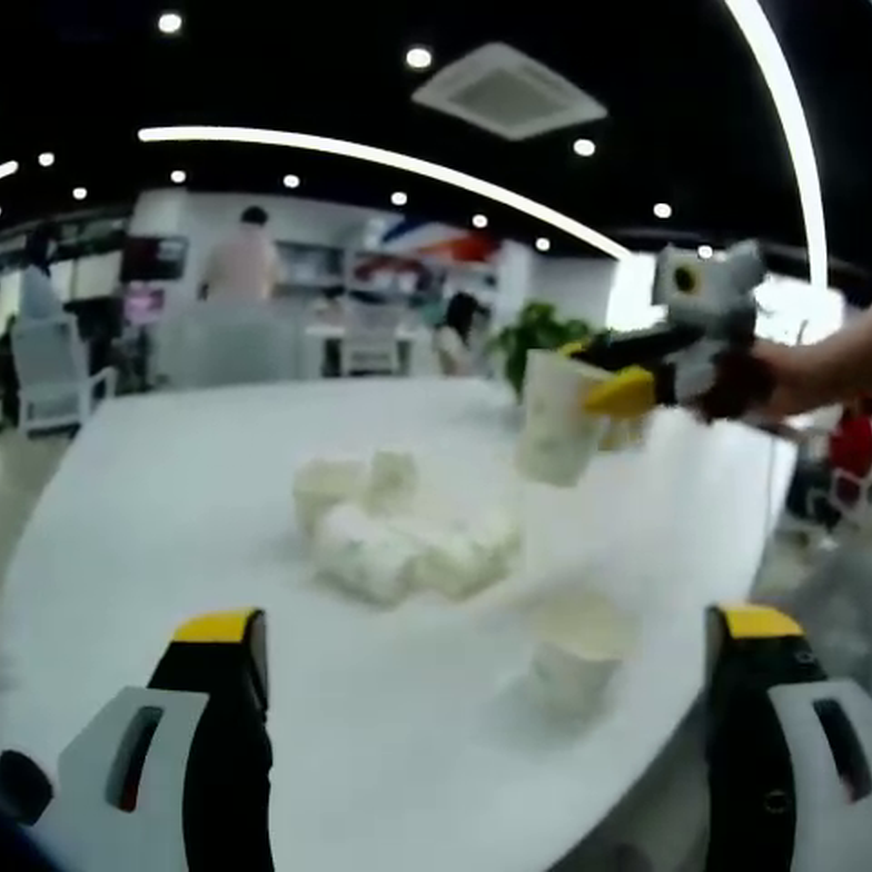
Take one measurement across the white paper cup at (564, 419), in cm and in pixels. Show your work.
Real size ≈ 5.4 cm
Opposite edges: (526, 415), (606, 424)
Size in pixels = √((606 - 526)² + (424 - 415)²) = 81 px
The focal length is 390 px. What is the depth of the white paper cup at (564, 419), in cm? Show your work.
Depth = focal length · real size / size in pixels = 390 · 5.4 / 81 = 26.0 cm
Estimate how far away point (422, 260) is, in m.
5.345
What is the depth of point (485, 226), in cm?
570.8
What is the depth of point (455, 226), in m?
5.423
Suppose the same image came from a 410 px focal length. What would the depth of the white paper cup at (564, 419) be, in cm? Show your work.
Depth = focal length · real size / size in pixels = 410 · 5.4 / 81 = 27.3 cm
